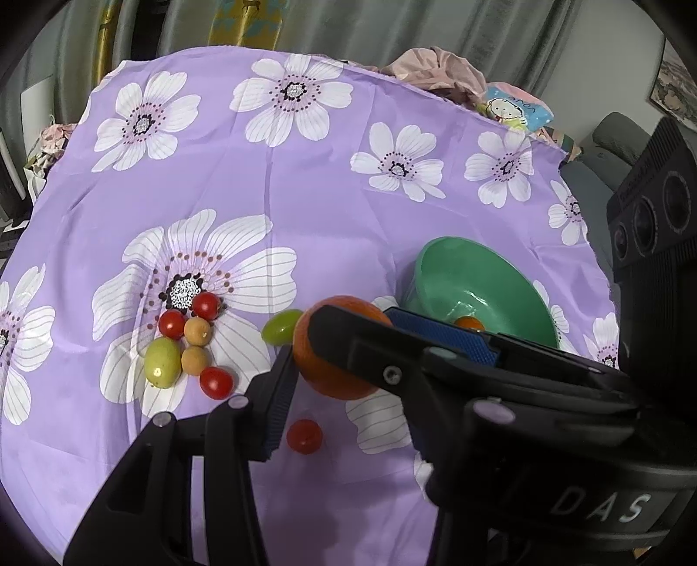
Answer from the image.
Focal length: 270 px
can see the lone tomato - 1.
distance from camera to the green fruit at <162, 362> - 17 cm.
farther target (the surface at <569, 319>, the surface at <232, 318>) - The surface at <569, 319>.
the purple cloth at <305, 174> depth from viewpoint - 45 cm.
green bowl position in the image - <501, 279>
